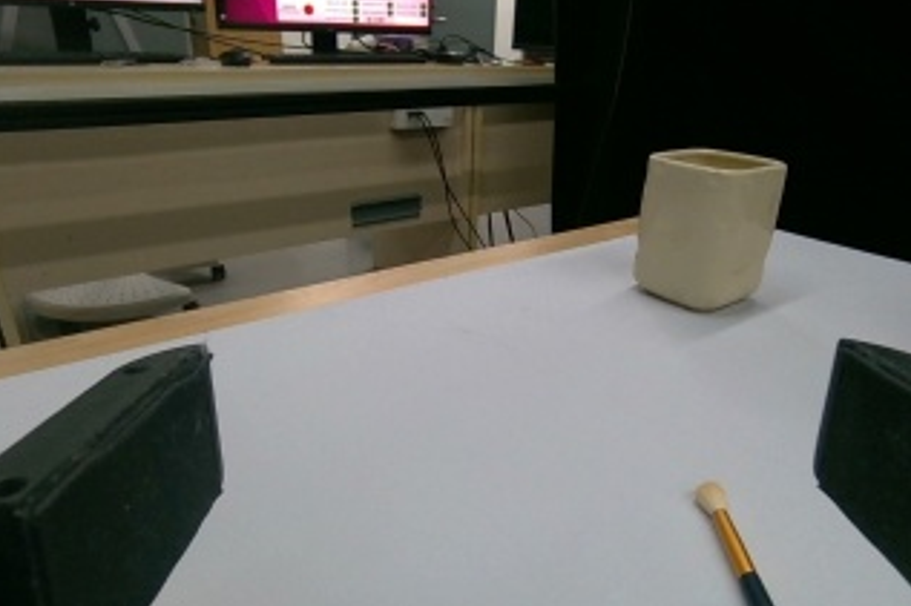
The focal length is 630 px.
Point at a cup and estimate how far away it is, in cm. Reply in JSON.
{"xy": [711, 193], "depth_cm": 43.4}
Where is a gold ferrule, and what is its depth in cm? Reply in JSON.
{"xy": [740, 564], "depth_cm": 23.8}
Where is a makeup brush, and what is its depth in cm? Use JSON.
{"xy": [711, 495], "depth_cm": 27.2}
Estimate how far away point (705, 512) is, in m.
0.272
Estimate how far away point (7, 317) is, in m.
1.247
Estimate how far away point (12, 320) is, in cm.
125.6
